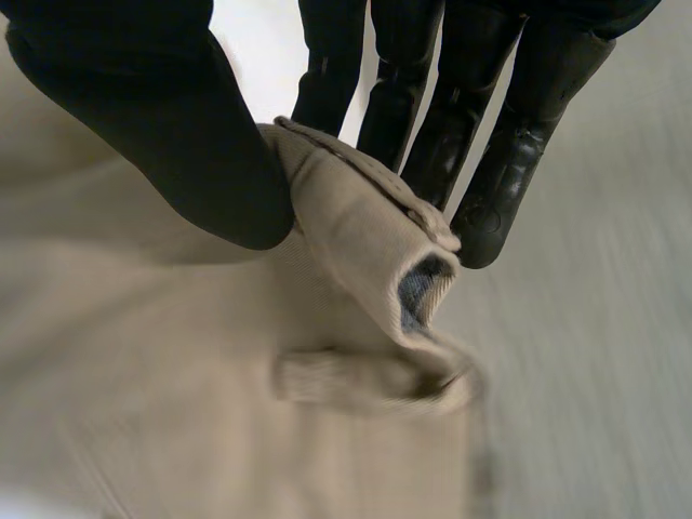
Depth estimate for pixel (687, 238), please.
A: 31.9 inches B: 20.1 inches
B
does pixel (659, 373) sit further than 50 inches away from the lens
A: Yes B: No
B
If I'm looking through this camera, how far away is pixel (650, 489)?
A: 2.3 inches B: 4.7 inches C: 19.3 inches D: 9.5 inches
C
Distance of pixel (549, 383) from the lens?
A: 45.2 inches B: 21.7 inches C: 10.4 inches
B
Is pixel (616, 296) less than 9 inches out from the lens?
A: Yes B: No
B
